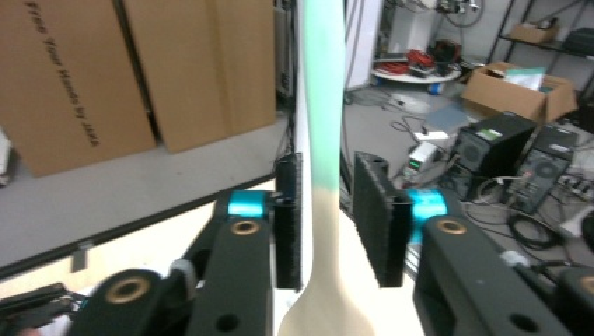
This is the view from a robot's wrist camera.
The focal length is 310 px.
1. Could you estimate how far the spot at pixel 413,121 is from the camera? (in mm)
about 2178 mm
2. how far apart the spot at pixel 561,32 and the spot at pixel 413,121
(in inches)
about 56.9 in
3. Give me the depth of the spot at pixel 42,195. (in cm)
about 149.0 cm
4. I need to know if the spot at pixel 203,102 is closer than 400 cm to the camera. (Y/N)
Y
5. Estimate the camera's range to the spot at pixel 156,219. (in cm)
about 139.3 cm
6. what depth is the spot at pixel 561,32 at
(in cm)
about 237.7 cm
